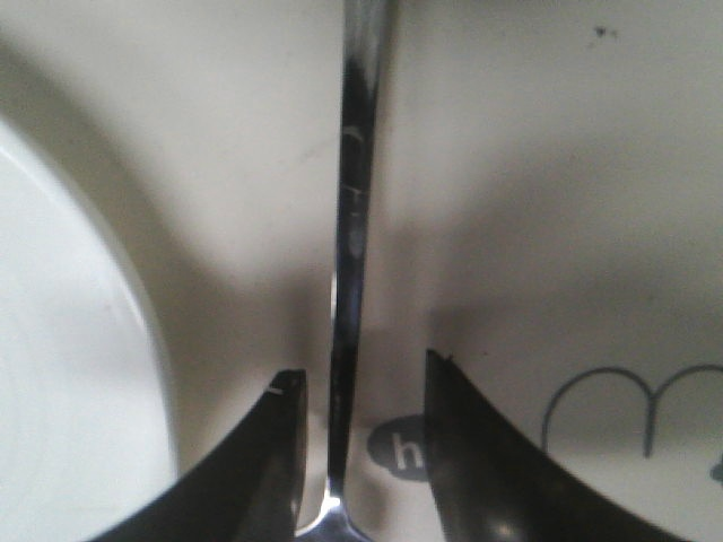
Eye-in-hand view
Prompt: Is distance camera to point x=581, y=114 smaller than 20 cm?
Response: Yes.

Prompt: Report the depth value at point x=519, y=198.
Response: About 12.1 cm.

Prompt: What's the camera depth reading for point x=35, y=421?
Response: About 13.7 cm.

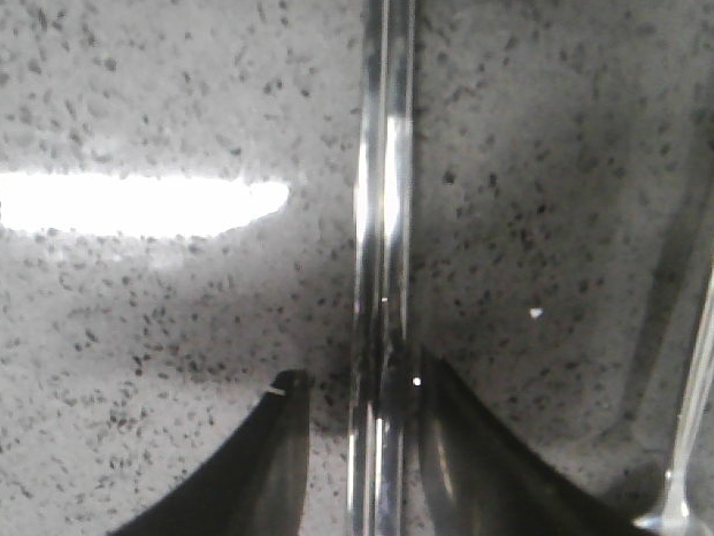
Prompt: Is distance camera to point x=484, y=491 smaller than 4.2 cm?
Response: No.

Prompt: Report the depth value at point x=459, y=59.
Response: About 11.0 cm.

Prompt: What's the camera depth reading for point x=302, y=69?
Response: About 11.0 cm.

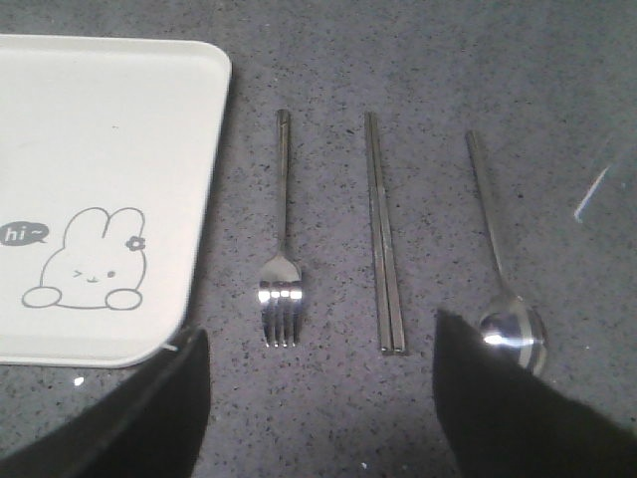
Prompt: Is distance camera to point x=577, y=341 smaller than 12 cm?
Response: No.

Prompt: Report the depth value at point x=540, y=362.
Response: About 26.5 cm.

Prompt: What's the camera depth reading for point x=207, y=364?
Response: About 11.4 cm.

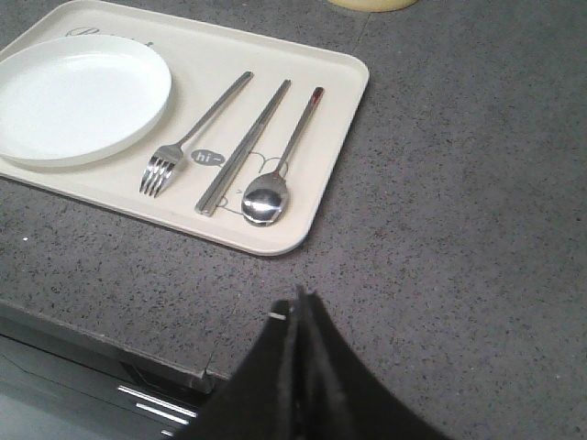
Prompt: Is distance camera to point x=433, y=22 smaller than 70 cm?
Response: Yes.

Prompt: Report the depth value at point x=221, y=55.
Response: About 50.1 cm.

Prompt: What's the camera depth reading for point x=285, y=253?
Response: About 35.1 cm.

